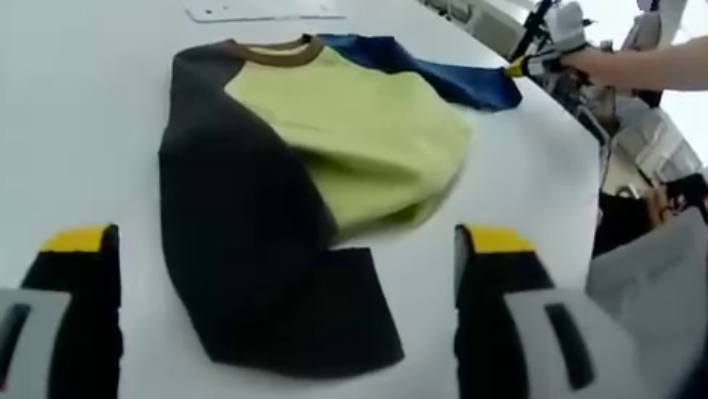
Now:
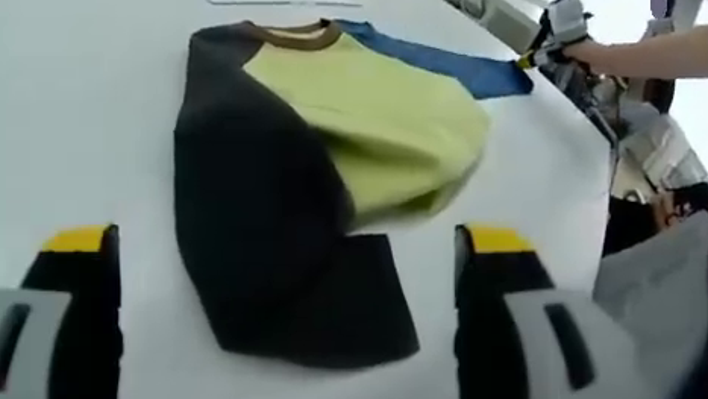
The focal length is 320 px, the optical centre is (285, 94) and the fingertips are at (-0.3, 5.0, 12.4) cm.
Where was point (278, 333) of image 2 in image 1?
[264, 345]
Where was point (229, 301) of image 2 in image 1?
[216, 316]
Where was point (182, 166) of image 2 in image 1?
[167, 187]
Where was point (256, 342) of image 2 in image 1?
[244, 355]
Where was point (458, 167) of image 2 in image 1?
[440, 180]
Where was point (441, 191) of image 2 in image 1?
[424, 204]
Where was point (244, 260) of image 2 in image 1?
[229, 277]
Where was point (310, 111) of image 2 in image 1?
[290, 130]
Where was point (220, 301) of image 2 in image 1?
[207, 316]
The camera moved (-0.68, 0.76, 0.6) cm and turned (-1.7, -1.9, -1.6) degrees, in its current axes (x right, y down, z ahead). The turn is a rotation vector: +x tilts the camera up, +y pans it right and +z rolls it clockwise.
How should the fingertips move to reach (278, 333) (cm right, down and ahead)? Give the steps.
Same point in image 1: (264, 345)
Lens distortion: too large to triangulate
Depth by eye ≈ 12.9 cm
Right of the camera ≈ -0.4 cm
Down from the camera ≈ 12.1 cm
Offset = (right, down, depth) - fingertips = (-0.4, 12.1, 12.9) - (-0.3, 5.0, 12.4) = (-0.1, 7.1, 0.5) cm
Between the fingers? no
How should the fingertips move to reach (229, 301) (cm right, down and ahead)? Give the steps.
Same point in image 1: (216, 316)
Lens distortion: too large to triangulate
Depth by eye ≈ 13.2 cm
Right of the camera ≈ -2.7 cm
Down from the camera ≈ 10.2 cm
Offset = (right, down, depth) - fingertips = (-2.7, 10.2, 13.2) - (-0.3, 5.0, 12.4) = (-2.4, 5.2, 0.8) cm
Between the fingers? no
